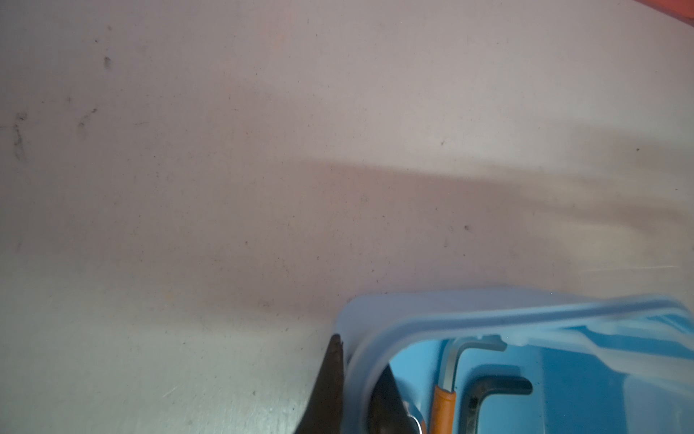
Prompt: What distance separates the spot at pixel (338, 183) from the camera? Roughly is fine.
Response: 15 cm

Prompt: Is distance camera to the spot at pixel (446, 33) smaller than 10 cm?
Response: no

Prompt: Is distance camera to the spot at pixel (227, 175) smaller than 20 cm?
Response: yes

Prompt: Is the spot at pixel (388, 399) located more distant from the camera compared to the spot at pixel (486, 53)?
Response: no

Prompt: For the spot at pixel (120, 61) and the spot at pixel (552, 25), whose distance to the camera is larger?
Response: the spot at pixel (552, 25)

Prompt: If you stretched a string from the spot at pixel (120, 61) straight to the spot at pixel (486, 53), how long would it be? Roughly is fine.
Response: 23 cm

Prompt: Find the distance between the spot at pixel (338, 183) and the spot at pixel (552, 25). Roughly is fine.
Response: 22 cm

